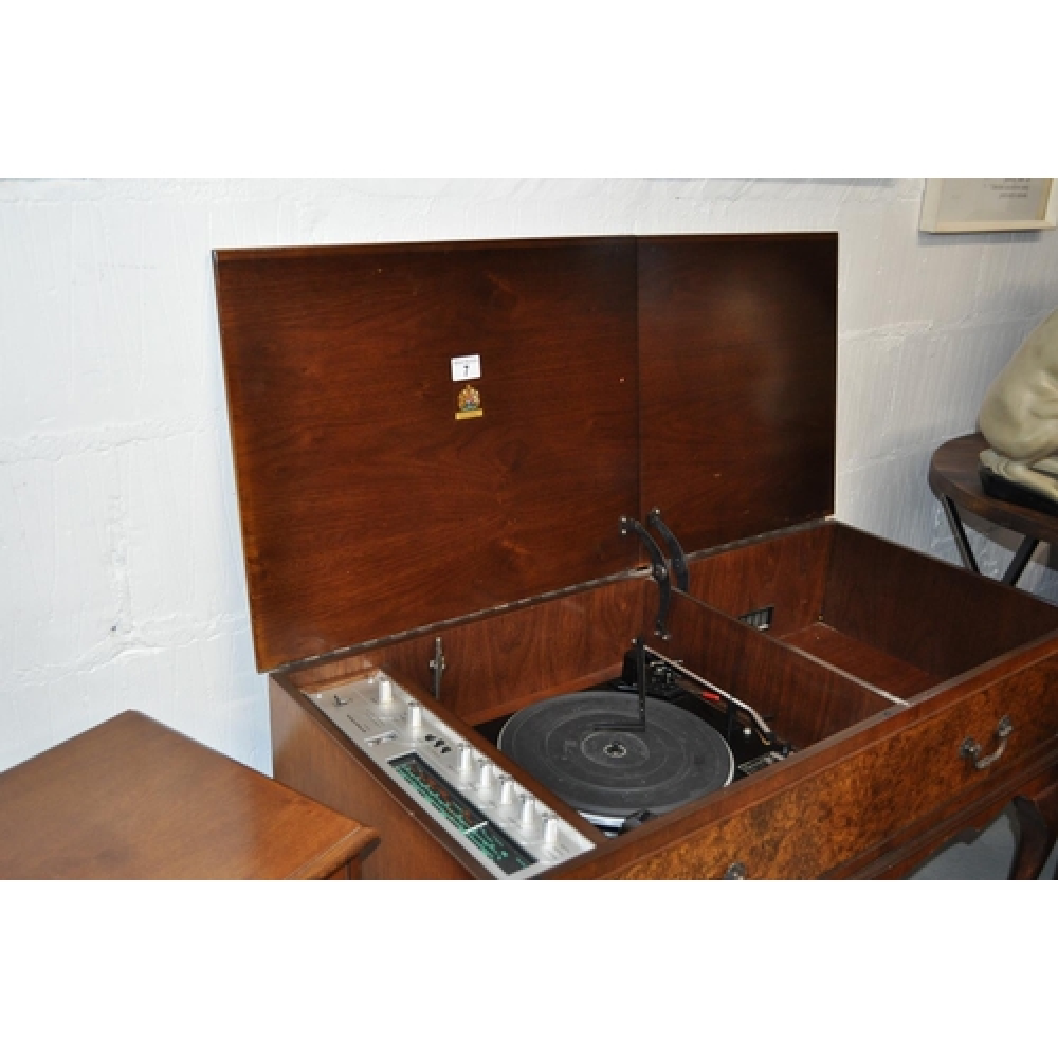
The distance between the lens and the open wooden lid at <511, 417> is 229 cm.
